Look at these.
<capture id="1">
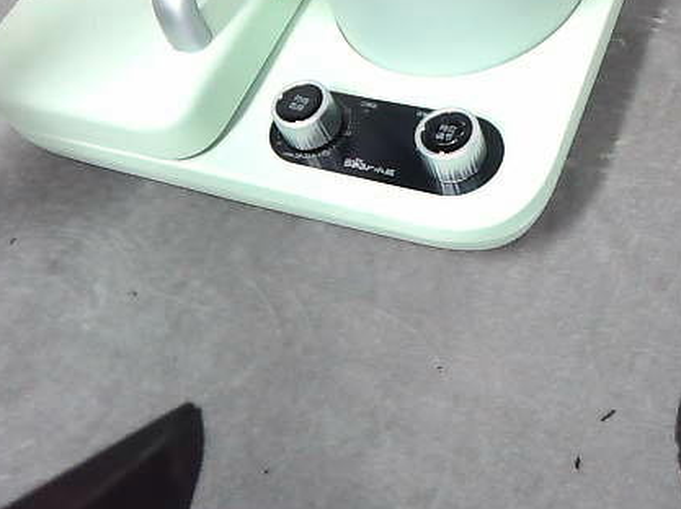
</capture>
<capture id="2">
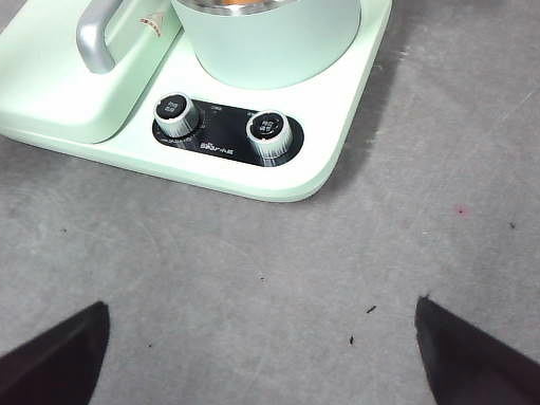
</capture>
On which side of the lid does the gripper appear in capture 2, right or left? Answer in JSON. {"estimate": "right"}
